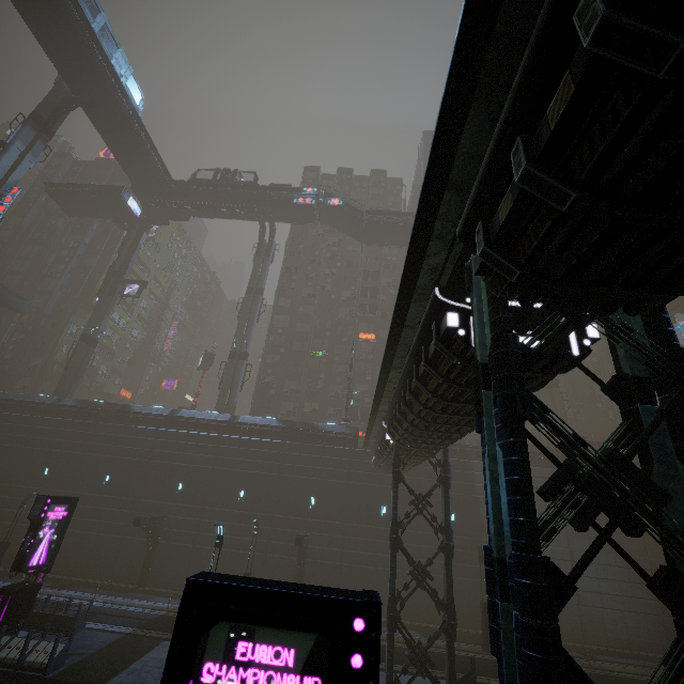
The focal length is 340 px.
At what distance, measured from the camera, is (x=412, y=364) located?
11180mm

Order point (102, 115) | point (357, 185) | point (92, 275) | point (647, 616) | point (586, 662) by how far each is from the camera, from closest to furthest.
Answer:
point (586, 662)
point (647, 616)
point (102, 115)
point (92, 275)
point (357, 185)

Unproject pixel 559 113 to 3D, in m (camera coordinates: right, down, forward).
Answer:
(2.20, -2.30, 3.45)

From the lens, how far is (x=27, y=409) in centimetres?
3350

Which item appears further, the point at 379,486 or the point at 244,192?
the point at 244,192

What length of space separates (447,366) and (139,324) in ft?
240

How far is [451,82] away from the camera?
4473 millimetres

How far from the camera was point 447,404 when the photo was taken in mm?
10875

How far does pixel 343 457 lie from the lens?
100 ft

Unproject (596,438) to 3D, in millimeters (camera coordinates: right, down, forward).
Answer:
(31047, 11781, 41656)

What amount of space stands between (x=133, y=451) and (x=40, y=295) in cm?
3647

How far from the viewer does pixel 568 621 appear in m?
25.3

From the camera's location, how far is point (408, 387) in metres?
11.6

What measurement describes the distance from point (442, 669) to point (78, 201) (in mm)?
62524

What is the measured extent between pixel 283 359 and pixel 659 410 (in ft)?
139

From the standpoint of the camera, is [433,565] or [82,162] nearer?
[433,565]

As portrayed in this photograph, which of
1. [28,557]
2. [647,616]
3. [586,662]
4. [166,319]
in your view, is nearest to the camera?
[28,557]

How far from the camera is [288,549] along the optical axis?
27422 millimetres

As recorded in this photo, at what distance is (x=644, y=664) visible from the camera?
22.0m

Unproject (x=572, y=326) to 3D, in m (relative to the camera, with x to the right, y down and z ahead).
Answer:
(4.49, -0.30, 6.67)

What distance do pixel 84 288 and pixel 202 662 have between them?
63.4 metres

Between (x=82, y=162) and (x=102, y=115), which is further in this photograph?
(x=82, y=162)

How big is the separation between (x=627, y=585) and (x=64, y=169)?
97.4m
